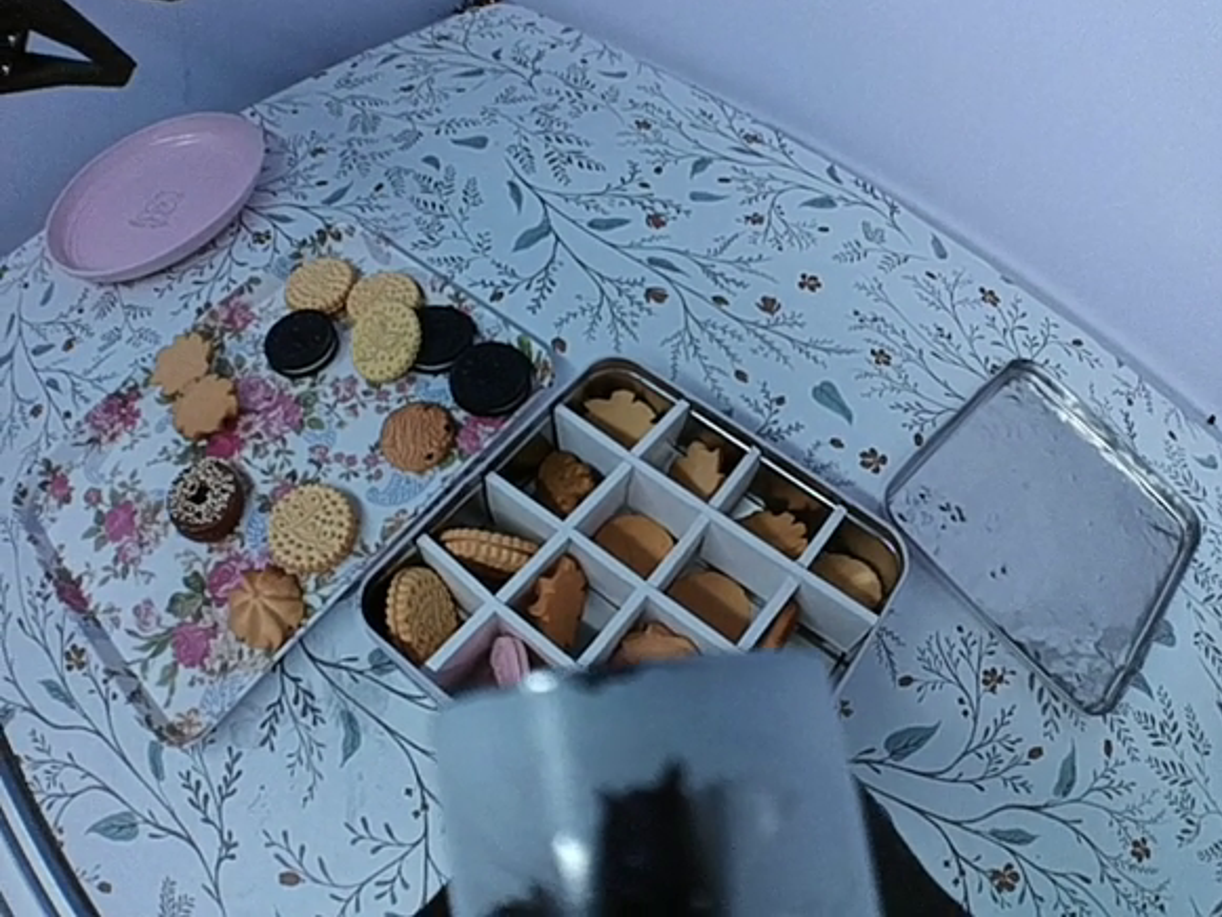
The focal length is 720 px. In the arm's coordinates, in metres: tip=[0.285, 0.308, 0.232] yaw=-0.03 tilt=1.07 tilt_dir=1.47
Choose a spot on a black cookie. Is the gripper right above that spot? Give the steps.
Black cookie: at (493, 375)
Spot straight below the gripper: (620, 831)
Gap right in the image ≈ -0.075 m
Gap up in the image ≈ 0.232 m
Image right, in the arm's axes = (cos(yaw), sin(yaw)) = (cos(-0.03), sin(-0.03)) = (1.000, -0.030)
Image up, in the arm's axes = (-sin(yaw), cos(yaw)) = (0.030, 1.000)
Move = gap right × image right + gap up × image up = -0.075 × (1.000, -0.030) + 0.232 × (0.030, 1.000) = (-0.068, 0.234) m
New position = tip + move = (0.285, 0.308) + (-0.068, 0.234) = (0.217, 0.542) m
Distance to move = √((-0.068)² + 0.234²) = 0.244 m
Lined up (within 0.02 m)? 0.244 ≥ 0.02, so no
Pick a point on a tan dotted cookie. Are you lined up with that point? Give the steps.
Tan dotted cookie: at (316, 526)
Spot straight below the gripper: (620, 831)
Gap right in the image ≈ -0.154 m
Gap up in the image ≈ 0.132 m
Image right, in the arm's axes = (cos(yaw), sin(yaw)) = (cos(-0.03), sin(-0.03)) = (1.000, -0.030)
Image up, in the arm's axes = (-sin(yaw), cos(yaw)) = (0.030, 1.000)
Move = gap right × image right + gap up × image up = -0.154 × (1.000, -0.030) + 0.132 × (0.030, 1.000) = (-0.150, 0.137) m
New position = tip + move = (0.285, 0.308) + (-0.150, 0.137) = (0.135, 0.445) m
Distance to move = √((-0.150)² + 0.137²) = 0.203 m
Lined up (within 0.02 m)? 0.203 ≥ 0.02, so no
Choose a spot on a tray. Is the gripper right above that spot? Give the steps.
Tray: at (148, 592)
Spot straight below the gripper: (620, 831)
Gap right in the image ≈ -0.252 m
Gap up in the image ≈ 0.088 m
Image right, in the arm's axes = (cos(yaw), sin(yaw)) = (cos(-0.03), sin(-0.03)) = (1.000, -0.030)
Image up, in the arm's axes = (-sin(yaw), cos(yaw)) = (0.030, 1.000)
Move = gap right × image right + gap up × image up = -0.252 × (1.000, -0.030) + 0.088 × (0.030, 1.000) = (-0.249, 0.096) m
New position = tip + move = (0.285, 0.308) + (-0.249, 0.096) = (0.036, 0.404) m
Distance to move = √((-0.249)² + 0.096²) = 0.267 m
Lined up (within 0.02 m)? 0.267 ≥ 0.02, so no
